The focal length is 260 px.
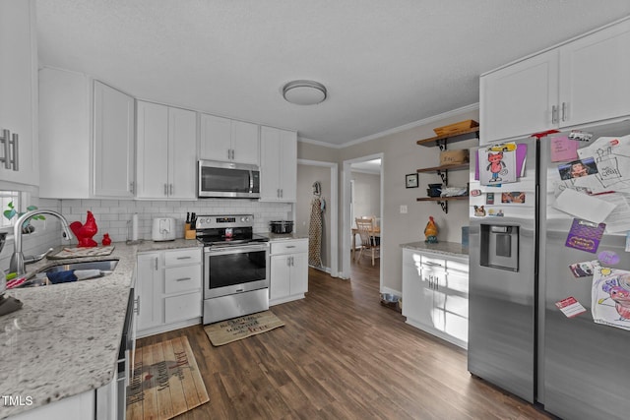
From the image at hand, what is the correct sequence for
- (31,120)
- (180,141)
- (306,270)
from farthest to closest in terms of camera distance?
(306,270) → (180,141) → (31,120)

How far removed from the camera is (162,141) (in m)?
2.89

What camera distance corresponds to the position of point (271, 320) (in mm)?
2957

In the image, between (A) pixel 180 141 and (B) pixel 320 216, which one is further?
(B) pixel 320 216

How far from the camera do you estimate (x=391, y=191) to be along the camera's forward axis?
3777 mm

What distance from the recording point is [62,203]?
8.48 feet

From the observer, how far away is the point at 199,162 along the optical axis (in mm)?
3072

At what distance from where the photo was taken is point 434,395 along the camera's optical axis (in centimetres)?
181

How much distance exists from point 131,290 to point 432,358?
2322 mm

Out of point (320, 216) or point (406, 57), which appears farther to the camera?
point (320, 216)

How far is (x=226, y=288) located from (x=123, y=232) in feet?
4.24

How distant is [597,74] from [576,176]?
2.41ft

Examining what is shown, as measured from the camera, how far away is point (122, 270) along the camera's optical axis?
163cm

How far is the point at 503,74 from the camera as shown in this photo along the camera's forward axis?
6.85ft

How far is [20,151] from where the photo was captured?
927 mm

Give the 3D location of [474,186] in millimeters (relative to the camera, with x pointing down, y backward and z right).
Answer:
(-178, -1979, 1207)

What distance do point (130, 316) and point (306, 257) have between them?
250 cm

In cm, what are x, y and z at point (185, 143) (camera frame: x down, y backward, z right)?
(-77, -302, -149)

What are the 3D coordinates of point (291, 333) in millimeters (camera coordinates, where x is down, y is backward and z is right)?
(1258, -2662, -235)

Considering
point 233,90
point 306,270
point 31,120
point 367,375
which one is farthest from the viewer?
point 306,270

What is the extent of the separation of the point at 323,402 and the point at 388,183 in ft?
9.33

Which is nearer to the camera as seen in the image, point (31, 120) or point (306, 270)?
point (31, 120)

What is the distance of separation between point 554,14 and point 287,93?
6.13 ft
